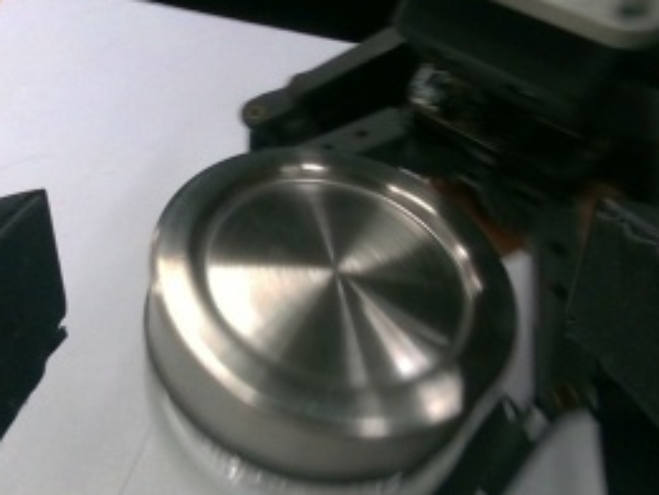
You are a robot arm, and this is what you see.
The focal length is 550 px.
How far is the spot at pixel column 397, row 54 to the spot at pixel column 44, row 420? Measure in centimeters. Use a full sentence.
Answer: Measured point to point, the spot at pixel column 397, row 54 and the spot at pixel column 44, row 420 are 21.2 cm apart.
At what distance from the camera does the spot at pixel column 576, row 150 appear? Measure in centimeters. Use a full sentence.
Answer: Seen from the camera, the spot at pixel column 576, row 150 lies at a depth of 13.7 cm.
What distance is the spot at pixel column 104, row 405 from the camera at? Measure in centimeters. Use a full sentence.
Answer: The depth of the spot at pixel column 104, row 405 is 24.3 cm.
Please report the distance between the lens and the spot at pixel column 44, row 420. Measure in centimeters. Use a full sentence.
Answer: The camera depth at the spot at pixel column 44, row 420 is 23.4 cm.
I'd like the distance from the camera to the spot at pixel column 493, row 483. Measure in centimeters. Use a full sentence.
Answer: The spot at pixel column 493, row 483 lies at roughly 12.8 cm from the camera.
